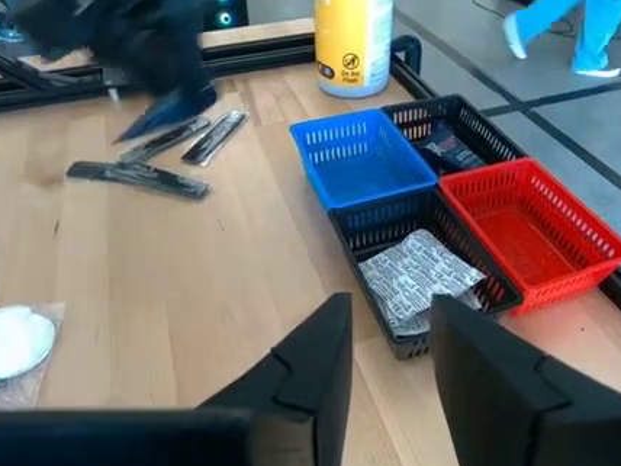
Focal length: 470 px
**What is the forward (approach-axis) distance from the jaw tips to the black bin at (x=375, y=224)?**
33.9 cm

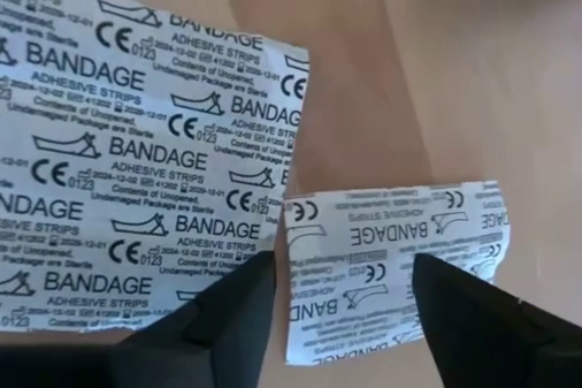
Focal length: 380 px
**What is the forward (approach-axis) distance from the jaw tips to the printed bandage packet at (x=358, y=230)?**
0.7 cm

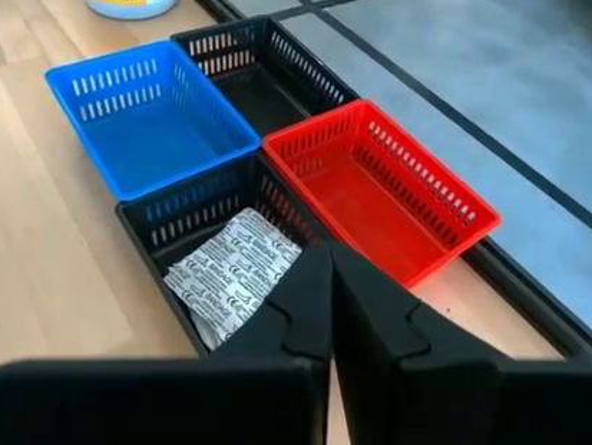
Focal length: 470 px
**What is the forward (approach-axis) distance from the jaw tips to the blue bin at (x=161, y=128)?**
31.5 cm

